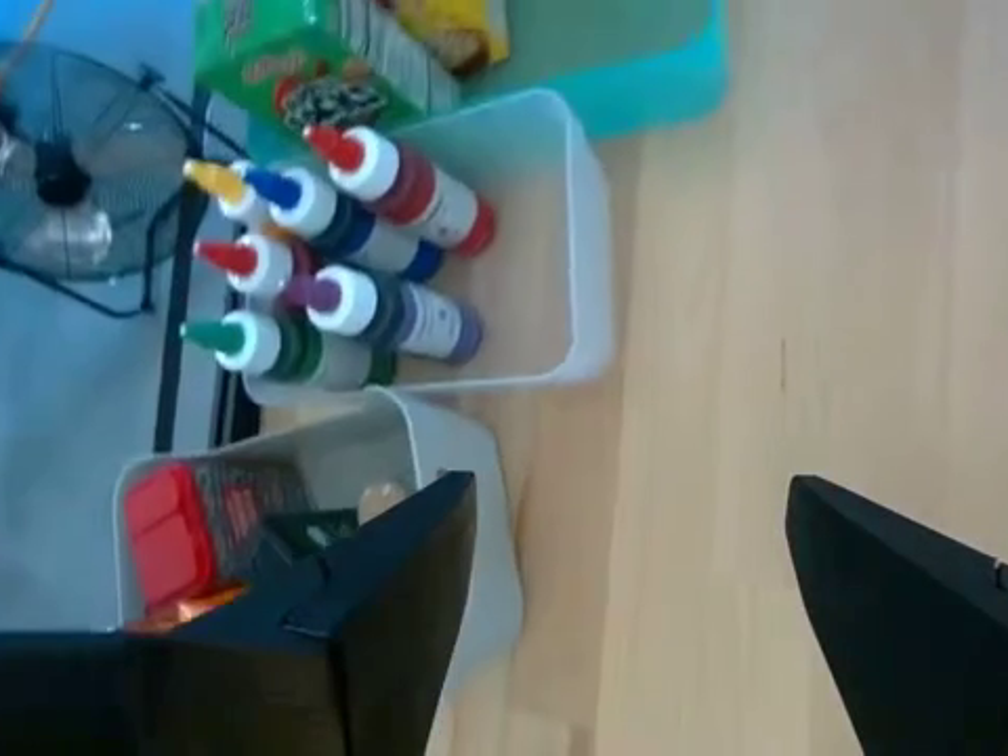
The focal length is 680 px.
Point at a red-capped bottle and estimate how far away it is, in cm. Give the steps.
Location: (381, 171)
Edge pixels: (380, 213), (419, 155)
Span in the image = sqrt((419 - 380)**2 + (213 - 155)**2) = 70 px
Actual span ~ 3.1 cm
Distance from the camera = focal length * actual span / span in the image = 680 * 3.1 / 70 = 30.1 cm
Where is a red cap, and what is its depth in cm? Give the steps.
Location: (334, 145)
Edge pixels: (305, 133), (362, 161)
Span in the image = sqrt((362 - 305)**2 + (161 - 133)**2) = 64 px
Actual span ~ 2.5 cm
Distance from the camera = focal length * actual span / span in the image = 680 * 2.5 / 64 = 26.6 cm
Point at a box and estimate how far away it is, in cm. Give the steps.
Location: (311, 61)
Edge pixels: (196, 69), (442, 69)
Span in the image = 442 - 196 = 246 px
Actual span ~ 11.7 cm
Distance from the camera = focal length * actual span / span in the image = 680 * 11.7 / 246 = 32.3 cm
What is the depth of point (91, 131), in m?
1.385
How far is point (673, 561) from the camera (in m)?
0.313
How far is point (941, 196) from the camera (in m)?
0.284
